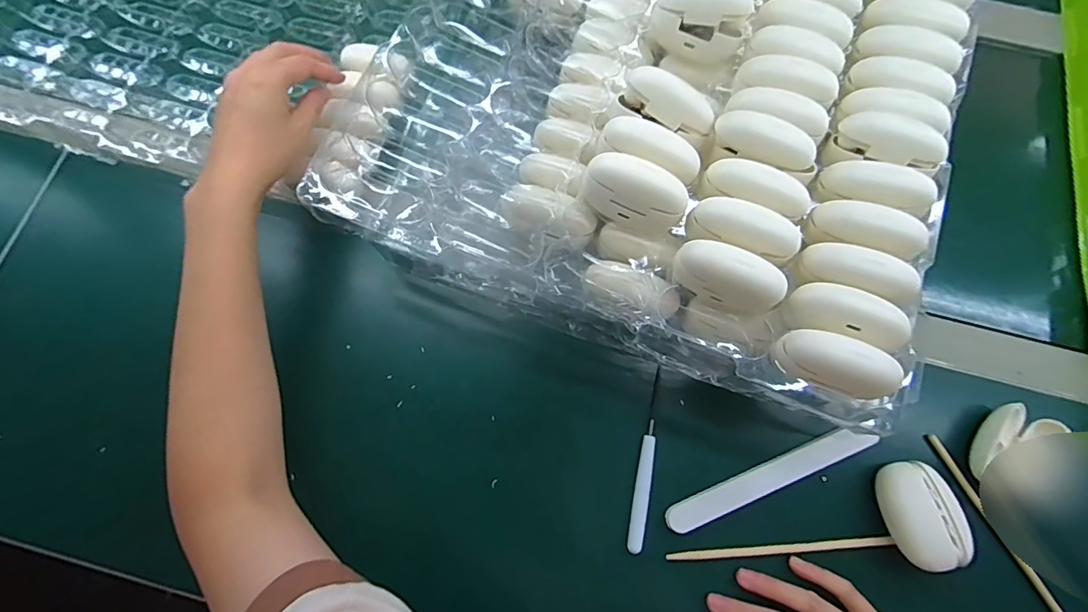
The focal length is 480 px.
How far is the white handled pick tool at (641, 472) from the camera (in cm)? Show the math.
Edges: (660, 368), (633, 554)
True size across the view ≈ 14.0 cm
Size in the image = sqrt((660 - 633)^2 + (554 - 368)^2) = 188 px
Distance = focal length * true size / size in the image = 480 * 14.0 / 188 = 35.7 cm
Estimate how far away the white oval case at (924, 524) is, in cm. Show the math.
Edges: (896, 461), (951, 571)
True size across the view ≈ 8.7 cm
Size in the image = sqrt((951 - 896)^2 + (571 - 461)^2) = 123 px
Distance = focal length * true size / size in the image = 480 * 8.7 / 123 = 34.0 cm
